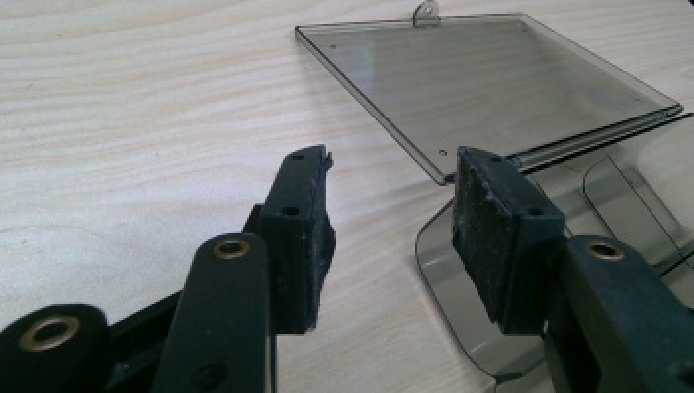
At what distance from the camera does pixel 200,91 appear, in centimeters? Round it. 19
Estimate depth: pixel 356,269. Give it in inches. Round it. 7
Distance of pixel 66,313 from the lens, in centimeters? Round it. 6
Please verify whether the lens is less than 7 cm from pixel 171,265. No.
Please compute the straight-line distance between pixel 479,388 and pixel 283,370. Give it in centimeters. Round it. 8
